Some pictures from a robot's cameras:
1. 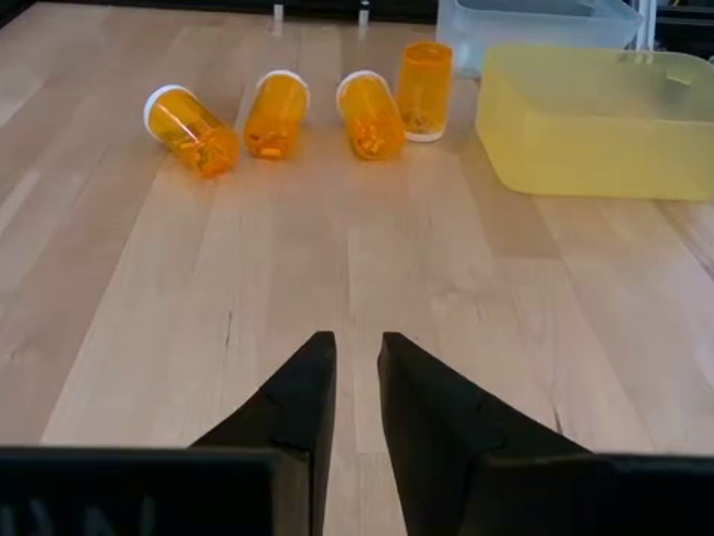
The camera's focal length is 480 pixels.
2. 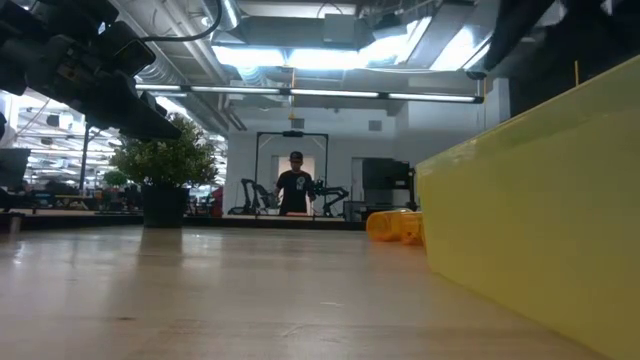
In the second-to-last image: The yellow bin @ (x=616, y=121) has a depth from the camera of 332 millimetres.
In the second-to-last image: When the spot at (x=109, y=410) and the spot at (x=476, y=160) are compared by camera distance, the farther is the spot at (x=476, y=160).
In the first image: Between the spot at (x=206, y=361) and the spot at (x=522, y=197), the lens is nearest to the spot at (x=206, y=361).
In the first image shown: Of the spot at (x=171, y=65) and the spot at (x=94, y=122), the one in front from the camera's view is the spot at (x=94, y=122).
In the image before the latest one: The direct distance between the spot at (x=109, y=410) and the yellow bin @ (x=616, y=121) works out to 349 millimetres.
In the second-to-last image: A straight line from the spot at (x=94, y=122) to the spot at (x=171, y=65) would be 131 millimetres long.
